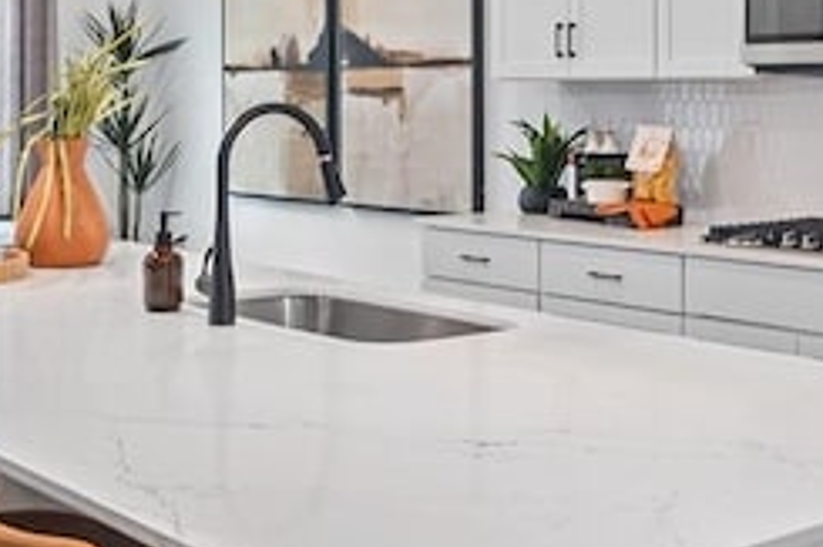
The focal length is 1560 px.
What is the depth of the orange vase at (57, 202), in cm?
358.6
